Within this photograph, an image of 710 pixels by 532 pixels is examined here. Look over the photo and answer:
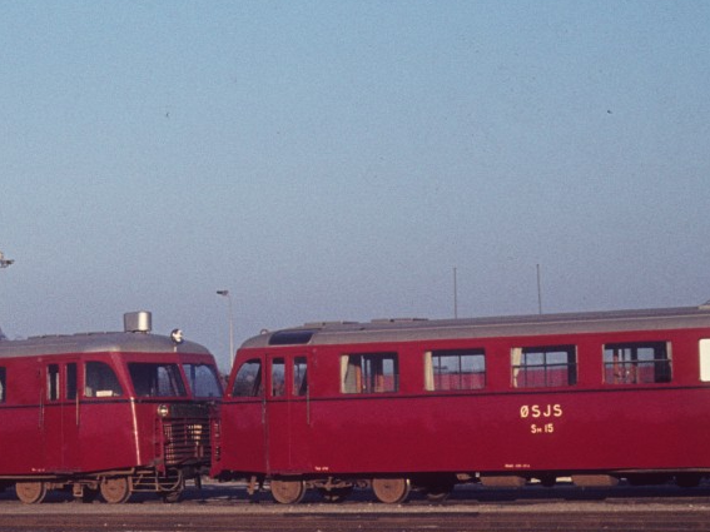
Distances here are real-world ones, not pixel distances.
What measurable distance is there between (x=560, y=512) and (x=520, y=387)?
10.4 feet

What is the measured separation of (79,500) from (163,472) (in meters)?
1.82

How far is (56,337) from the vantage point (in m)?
26.8

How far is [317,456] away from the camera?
2462 cm

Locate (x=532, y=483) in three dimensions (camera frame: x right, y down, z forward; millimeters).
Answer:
(3079, 3765, 28548)

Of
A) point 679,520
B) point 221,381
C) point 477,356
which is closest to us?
point 679,520

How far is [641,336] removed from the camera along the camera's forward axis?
22.8 m

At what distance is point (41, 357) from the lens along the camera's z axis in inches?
1037

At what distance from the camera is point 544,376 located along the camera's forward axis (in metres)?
23.5

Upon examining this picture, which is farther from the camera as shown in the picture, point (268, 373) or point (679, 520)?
point (268, 373)

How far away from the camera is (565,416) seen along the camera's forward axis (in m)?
23.2

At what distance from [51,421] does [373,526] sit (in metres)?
7.93

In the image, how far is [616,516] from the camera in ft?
64.8

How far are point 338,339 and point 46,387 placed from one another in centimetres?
495

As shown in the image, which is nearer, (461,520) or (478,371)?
(461,520)

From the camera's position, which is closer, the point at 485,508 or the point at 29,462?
the point at 485,508

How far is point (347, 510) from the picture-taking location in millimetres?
22849

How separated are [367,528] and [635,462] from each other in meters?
4.85

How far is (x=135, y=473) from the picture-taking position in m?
26.2

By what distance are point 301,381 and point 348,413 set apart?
1.01 metres

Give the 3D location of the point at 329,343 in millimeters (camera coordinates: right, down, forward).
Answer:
(-374, 1163, 24736)

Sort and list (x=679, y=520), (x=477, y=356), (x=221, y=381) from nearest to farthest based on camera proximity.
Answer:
1. (x=679, y=520)
2. (x=477, y=356)
3. (x=221, y=381)

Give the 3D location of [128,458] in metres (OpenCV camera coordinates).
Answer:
(-3.52, 2.99, 25.73)
